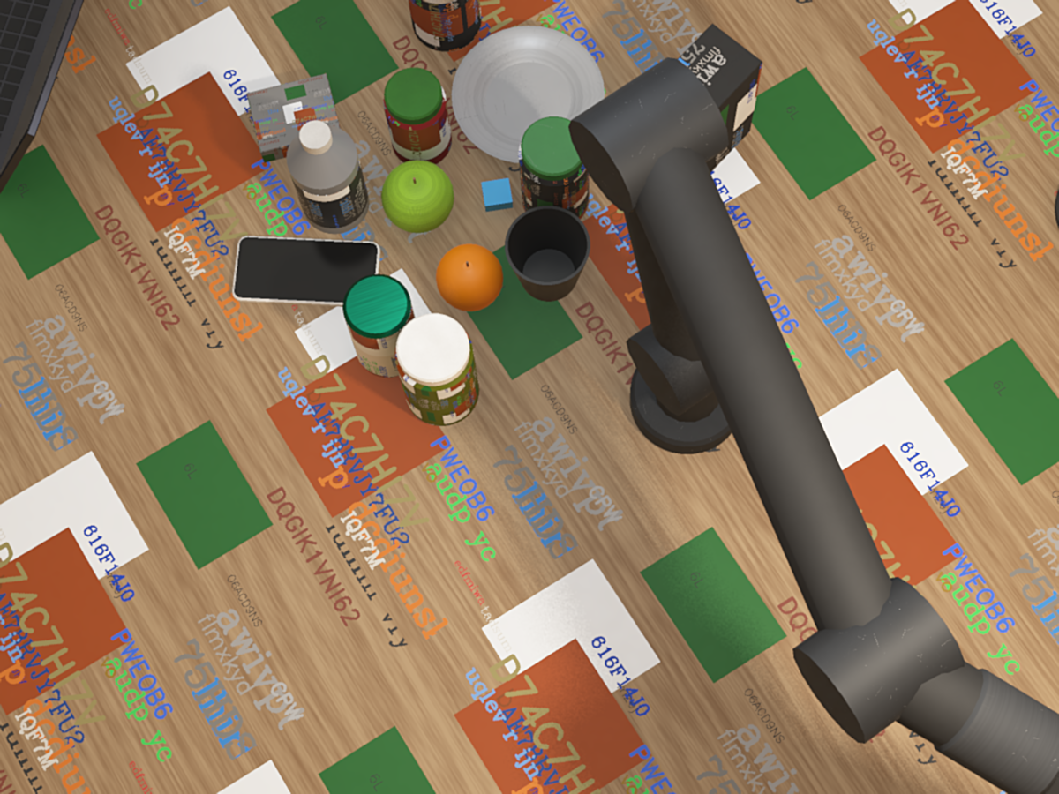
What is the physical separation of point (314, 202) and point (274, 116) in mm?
141

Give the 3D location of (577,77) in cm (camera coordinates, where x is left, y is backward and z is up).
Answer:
(-5.1, -201.8, 33.6)

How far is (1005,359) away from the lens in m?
1.918

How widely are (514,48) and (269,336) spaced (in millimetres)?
403

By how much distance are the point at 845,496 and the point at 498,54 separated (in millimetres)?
793

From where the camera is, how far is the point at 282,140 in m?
1.987

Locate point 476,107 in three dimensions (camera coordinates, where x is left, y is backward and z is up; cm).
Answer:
(5.5, -201.2, 30.4)

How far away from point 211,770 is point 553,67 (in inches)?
31.61

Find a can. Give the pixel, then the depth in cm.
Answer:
[377,320], 181.9 cm

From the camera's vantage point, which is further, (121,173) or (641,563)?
(121,173)

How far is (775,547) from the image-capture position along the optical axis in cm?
186.5

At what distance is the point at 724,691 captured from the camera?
1.823 meters

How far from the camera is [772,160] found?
199.3cm

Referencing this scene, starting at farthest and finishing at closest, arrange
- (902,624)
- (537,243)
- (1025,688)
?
(537,243) → (1025,688) → (902,624)

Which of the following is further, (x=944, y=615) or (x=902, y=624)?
(x=944, y=615)

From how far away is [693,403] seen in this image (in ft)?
5.729

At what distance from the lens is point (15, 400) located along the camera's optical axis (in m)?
1.934

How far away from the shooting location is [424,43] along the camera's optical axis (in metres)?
2.036
